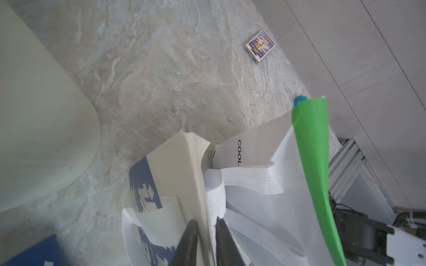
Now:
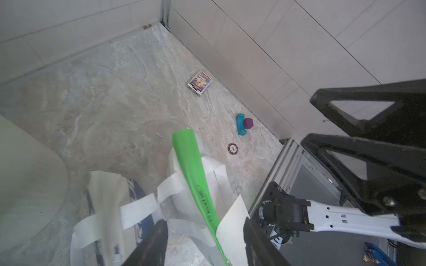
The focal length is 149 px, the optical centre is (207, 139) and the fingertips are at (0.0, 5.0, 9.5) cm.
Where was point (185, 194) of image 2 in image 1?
[271, 197]
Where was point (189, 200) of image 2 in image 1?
[276, 207]
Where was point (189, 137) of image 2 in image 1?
[323, 113]
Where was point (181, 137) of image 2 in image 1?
[317, 111]
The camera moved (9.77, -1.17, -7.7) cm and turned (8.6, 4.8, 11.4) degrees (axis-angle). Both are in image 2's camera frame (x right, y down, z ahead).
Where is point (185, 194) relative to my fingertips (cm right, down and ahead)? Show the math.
Same point in image 1: (271, 197)
Lens distortion: small
With the camera's turn undone = (271, 197) rotated by (-8.6, -4.8, -11.4) degrees = (273, 208)
Disparity in x = 273 - 185 = 88 px
Pixels from centre = 273 - 207 = 66 px
Depth = (focal length · move right - pixels from centre · move ahead) / disparity = (149 · 9.77 - 66 · (-7.7)) / 88 = (1455.73 - (-508.2)) / 88 = 1963.93 / 88 = 22.3 cm
Right of the camera ≈ -3.3 cm
Down from the camera ≈ 7.7 cm
Offset = (right, down, depth) - fingertips = (-3.3, 7.7, 22.3) - (0.0, 5.0, 9.5) = (-3.3, 2.7, 12.8) cm
Between the fingers? no
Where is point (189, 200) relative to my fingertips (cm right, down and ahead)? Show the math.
Same point in image 1: (276, 207)
Lens distortion: small
With the camera's turn undone = (276, 207) rotated by (-8.6, -4.8, -11.4) degrees = (281, 218)
Disparity in x = 281 - 189 = 92 px
Pixels from centre = 281 - 207 = 74 px
Depth = (focal length · move right - pixels from centre · move ahead) / disparity = (149 · 9.77 - 74 · (-7.7)) / 92 = (1455.73 - (-569.8)) / 92 = 2025.53 / 92 = 22.0 cm
Right of the camera ≈ -2.5 cm
Down from the camera ≈ 8.5 cm
Offset = (right, down, depth) - fingertips = (-2.5, 8.5, 22.0) - (0.0, 5.0, 9.5) = (-2.5, 3.5, 12.5) cm
Between the fingers? no
